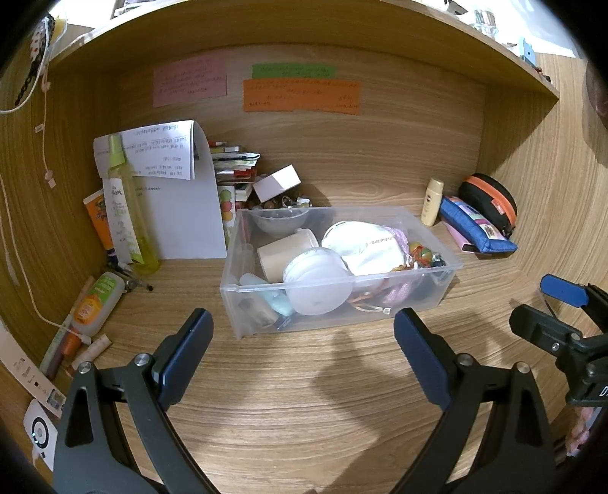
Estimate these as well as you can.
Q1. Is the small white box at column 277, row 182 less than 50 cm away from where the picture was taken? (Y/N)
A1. Y

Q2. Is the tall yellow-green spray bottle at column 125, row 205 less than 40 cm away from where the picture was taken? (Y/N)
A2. Y

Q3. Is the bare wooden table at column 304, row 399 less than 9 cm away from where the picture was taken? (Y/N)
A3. N

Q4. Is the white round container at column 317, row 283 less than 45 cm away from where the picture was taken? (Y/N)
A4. Y

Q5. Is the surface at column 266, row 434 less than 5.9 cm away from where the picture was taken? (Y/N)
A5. N

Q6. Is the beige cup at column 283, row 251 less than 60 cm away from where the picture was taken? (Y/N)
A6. Y

